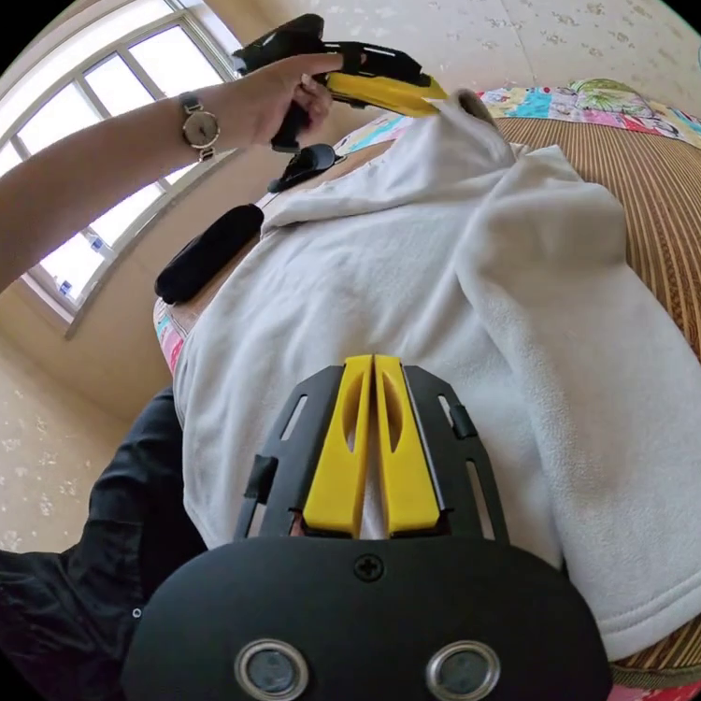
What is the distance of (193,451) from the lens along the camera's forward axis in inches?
8.64

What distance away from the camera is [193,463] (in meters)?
0.212

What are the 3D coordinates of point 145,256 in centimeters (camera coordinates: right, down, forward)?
(-120.0, -55.8, 122.2)

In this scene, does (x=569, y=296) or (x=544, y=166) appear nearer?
(x=569, y=296)

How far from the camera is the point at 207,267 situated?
24.86 inches

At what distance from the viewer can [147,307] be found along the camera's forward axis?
51.97 inches

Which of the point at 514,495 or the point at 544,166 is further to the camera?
the point at 544,166

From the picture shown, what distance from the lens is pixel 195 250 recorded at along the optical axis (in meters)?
0.594

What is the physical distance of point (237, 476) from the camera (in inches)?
7.17

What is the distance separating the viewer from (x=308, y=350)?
0.226 metres

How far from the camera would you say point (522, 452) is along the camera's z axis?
112 millimetres

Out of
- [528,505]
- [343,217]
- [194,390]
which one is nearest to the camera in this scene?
[528,505]

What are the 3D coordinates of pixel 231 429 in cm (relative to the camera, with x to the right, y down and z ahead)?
(-10.5, 6.7, 21.0)

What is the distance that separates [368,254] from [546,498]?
0.885 feet

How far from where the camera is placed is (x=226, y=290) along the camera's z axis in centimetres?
39.6

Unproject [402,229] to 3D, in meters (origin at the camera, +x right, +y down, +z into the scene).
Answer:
(0.058, -0.140, 0.282)

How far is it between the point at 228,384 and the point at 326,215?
299 millimetres

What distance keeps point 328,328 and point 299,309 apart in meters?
0.062

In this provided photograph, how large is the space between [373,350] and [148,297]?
169.1 centimetres

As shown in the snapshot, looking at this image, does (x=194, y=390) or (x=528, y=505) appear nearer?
(x=528, y=505)

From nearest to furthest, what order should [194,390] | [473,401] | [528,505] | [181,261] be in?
[528,505]
[473,401]
[194,390]
[181,261]

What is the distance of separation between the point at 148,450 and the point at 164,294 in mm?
460

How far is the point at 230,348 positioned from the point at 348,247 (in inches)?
7.38
